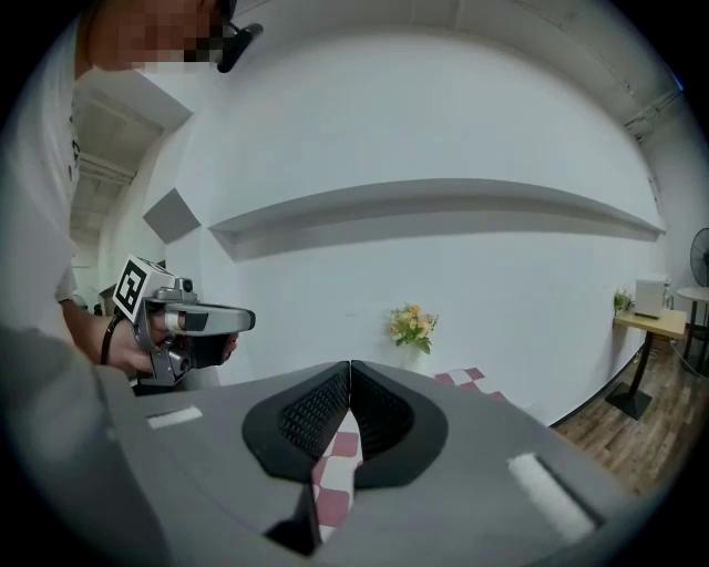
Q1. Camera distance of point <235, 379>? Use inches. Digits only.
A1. 25.9

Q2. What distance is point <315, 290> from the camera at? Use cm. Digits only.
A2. 68.7

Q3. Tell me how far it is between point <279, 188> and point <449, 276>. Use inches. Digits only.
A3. 28.3

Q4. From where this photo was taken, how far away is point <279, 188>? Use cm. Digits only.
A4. 52.8

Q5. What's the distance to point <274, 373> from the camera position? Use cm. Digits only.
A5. 73.4

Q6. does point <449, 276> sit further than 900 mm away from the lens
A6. Nope

